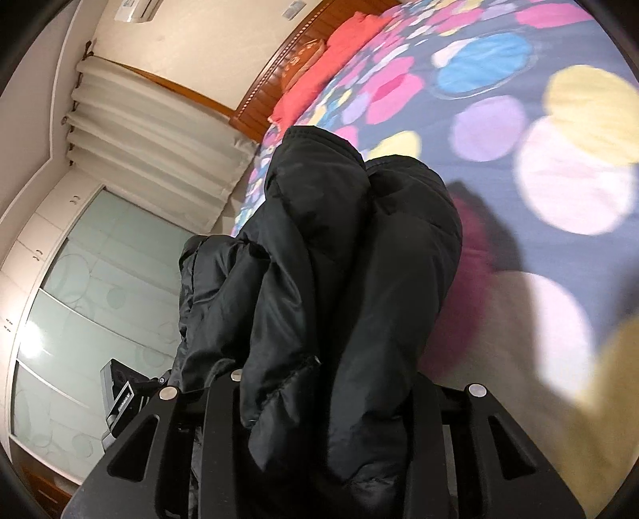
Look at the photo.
The distance between the camera and point column 472, row 232 comes out to 0.13 metres.
The distance between the camera and the pleated cream curtain seen at column 159, row 132 comes out to 1.43 metres.
The distance between the camera and point column 235, row 70 comes out to 1.22 metres.
The distance between the camera and point column 366, row 211 comes out to 0.09 metres.
The distance between the camera and point column 224, row 72 comes out to 1.21 metres.
The distance between the camera and point column 475, row 281 comes out to 0.12 metres.
The distance from the camera to point column 226, row 108 is 1.45 metres.
The pleated cream curtain seen at column 159, row 132 lies at a distance from point column 224, row 72 of about 0.72 metres.
